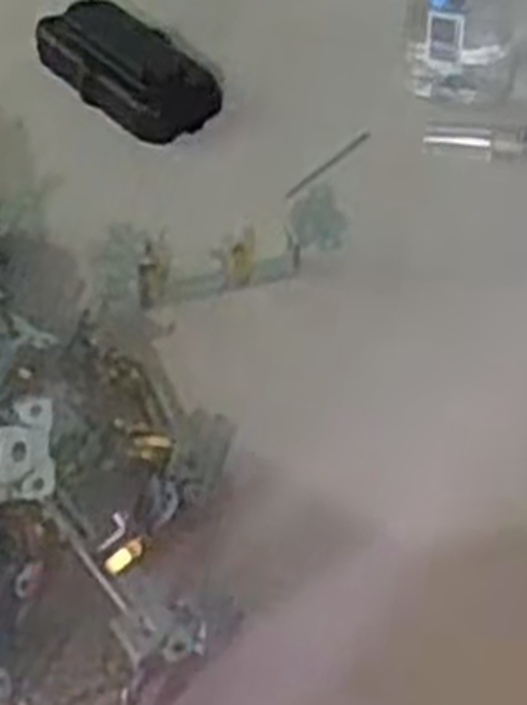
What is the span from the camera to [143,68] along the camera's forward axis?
2.109ft

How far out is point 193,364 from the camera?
0.540 meters

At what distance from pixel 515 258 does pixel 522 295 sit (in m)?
0.024

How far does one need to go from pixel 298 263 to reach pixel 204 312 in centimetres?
4.7

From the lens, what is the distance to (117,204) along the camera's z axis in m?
0.608

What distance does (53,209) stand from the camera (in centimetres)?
60.6

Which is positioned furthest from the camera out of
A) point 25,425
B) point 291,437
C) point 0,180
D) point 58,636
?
point 0,180

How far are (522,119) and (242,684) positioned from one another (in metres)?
0.340

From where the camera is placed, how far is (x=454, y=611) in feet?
1.484

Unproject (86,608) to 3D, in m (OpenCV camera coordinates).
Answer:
(-0.061, 0.089, 0.456)

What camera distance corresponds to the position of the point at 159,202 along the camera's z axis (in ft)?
2.002

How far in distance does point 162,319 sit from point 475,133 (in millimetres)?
190

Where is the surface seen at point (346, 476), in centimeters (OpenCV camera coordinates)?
(3.3, 4.8, 49.7)

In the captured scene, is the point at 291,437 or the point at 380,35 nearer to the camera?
the point at 291,437

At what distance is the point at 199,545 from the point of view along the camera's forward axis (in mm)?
474

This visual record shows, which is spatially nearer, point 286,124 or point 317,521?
point 317,521

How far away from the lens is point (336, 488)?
49.4 cm

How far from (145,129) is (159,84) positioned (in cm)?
2.4

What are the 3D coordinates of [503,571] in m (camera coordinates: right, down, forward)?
(0.088, 0.081, 0.466)

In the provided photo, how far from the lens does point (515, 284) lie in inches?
22.20

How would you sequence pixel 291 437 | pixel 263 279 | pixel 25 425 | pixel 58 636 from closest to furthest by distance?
pixel 25 425
pixel 58 636
pixel 291 437
pixel 263 279

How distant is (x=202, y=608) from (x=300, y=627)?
1.39 inches

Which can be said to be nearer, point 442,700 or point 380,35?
point 442,700
